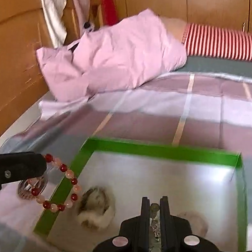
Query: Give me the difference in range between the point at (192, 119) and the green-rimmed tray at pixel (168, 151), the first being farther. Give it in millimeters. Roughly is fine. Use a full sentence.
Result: The extra depth of the point at (192, 119) over the green-rimmed tray at pixel (168, 151) is 166 mm.
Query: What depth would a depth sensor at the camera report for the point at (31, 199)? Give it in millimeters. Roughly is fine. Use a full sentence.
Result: Looking through the camera, the point at (31, 199) is about 354 mm away.
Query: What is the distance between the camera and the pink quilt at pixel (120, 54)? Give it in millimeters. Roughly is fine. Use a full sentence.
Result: The distance between the lens and the pink quilt at pixel (120, 54) is 656 mm.
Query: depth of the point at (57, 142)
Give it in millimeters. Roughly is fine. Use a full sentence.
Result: In camera coordinates, the point at (57, 142) has a depth of 493 mm.
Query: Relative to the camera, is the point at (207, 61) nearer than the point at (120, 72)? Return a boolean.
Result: False
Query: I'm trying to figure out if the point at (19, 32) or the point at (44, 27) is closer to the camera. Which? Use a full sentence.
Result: In the depth comparison of the point at (19, 32) and the point at (44, 27), the closer one is the point at (19, 32).
